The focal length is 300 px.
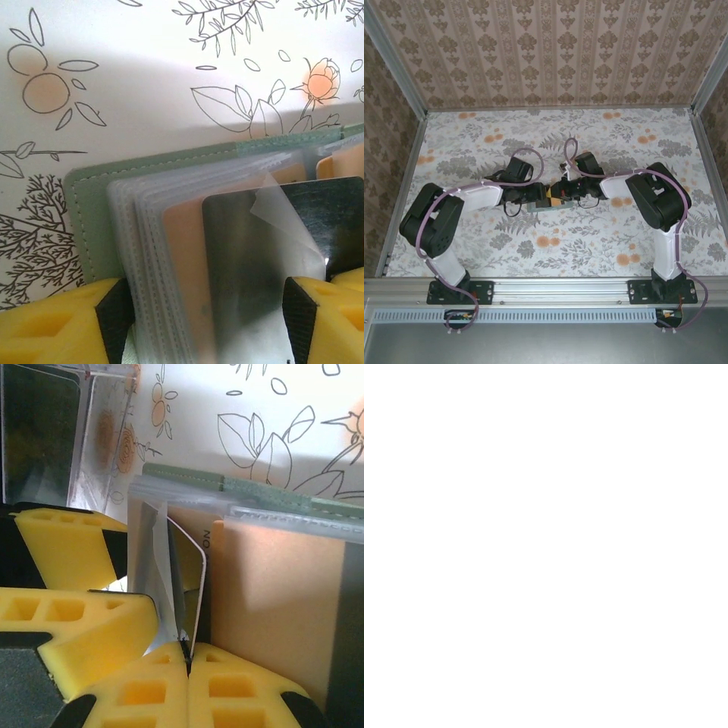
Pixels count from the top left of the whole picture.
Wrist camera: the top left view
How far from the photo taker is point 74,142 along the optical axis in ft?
0.302

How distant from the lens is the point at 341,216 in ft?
0.305

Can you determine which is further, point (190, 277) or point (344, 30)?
point (344, 30)

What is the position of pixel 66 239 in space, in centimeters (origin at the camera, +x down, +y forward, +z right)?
(1.8, 9.3, -3.5)

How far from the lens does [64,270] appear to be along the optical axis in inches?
3.67

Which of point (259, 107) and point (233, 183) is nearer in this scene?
point (233, 183)

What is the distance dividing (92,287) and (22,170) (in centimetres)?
3.9

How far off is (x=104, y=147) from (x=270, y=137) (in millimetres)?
62

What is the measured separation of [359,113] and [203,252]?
0.101 meters

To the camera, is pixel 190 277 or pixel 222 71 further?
pixel 222 71

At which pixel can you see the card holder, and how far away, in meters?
(92, 220), 0.095 meters

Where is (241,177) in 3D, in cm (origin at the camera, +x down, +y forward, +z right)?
(-0.1, 8.8, 1.8)

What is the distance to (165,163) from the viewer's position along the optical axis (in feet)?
0.333

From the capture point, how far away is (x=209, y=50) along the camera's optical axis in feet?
0.341

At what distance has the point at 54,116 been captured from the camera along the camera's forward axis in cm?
9.0

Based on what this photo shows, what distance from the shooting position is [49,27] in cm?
8.8

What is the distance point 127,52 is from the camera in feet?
0.312

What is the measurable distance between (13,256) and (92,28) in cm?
7.2
